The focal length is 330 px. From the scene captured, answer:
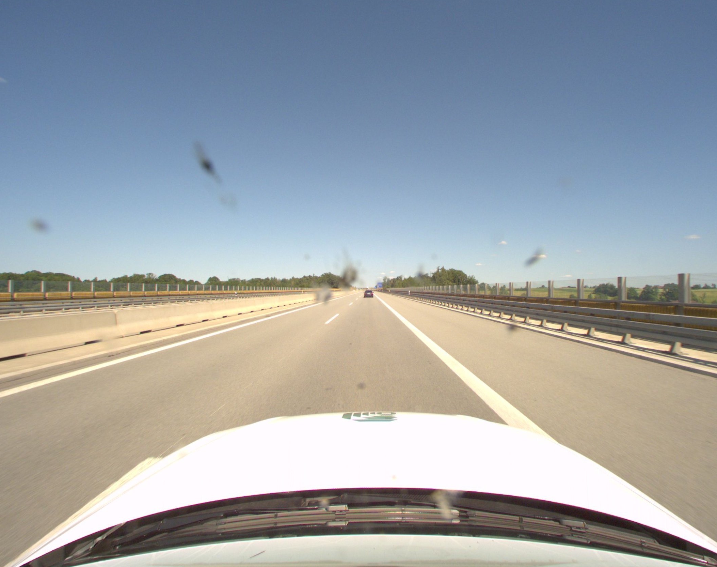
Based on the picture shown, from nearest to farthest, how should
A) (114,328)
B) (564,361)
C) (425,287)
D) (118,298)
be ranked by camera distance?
1. (564,361)
2. (114,328)
3. (118,298)
4. (425,287)

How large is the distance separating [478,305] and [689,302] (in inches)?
446

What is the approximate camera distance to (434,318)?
1650 cm

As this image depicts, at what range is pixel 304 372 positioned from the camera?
6.17m

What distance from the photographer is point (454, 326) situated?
12953 mm

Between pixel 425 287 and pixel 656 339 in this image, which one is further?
pixel 425 287

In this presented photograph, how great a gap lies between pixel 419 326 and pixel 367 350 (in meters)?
5.41

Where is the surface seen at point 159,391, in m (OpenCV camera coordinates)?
(-3.09, 1.66, 5.19)

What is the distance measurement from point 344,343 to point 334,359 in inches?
83.2

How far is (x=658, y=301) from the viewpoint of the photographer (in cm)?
853

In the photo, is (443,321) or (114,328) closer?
(114,328)

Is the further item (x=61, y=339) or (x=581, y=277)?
(x=581, y=277)

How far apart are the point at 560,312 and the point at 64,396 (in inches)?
493

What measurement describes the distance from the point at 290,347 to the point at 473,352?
4.75 meters

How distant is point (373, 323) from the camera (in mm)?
14639

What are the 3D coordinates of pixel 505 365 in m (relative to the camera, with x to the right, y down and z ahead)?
(2.87, 1.57, 6.36)

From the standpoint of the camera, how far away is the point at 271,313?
70.9 feet

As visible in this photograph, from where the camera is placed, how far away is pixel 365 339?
33.3 ft

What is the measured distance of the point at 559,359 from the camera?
22.3 feet

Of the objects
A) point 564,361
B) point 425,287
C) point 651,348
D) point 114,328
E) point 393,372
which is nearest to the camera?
point 393,372

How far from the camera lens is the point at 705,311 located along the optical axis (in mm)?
7423

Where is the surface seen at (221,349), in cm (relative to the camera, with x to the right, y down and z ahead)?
(-367, 176, 895)

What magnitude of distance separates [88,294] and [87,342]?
22776 millimetres
